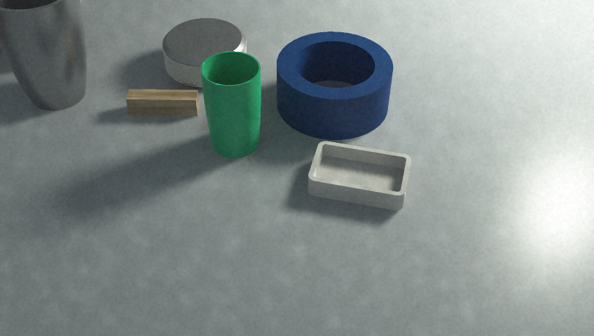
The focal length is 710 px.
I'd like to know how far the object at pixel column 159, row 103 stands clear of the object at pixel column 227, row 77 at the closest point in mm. 31 millimeters
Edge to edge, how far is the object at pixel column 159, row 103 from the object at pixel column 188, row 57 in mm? 24 millimeters
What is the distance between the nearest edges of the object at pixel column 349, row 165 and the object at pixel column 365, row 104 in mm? 23 millimeters
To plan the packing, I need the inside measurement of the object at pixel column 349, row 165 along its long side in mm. 75 millimeters
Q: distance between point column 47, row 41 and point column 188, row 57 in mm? 134 millimeters
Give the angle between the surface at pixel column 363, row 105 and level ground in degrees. 90°
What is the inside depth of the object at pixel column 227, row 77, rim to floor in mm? 82 millimeters
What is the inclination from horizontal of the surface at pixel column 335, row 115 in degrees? 90°
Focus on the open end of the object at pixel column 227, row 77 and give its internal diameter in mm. 48 millimeters
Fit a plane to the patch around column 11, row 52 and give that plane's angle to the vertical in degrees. 5°
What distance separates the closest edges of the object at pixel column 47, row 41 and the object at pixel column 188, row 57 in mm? 75 millimeters
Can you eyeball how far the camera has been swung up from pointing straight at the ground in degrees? 47°
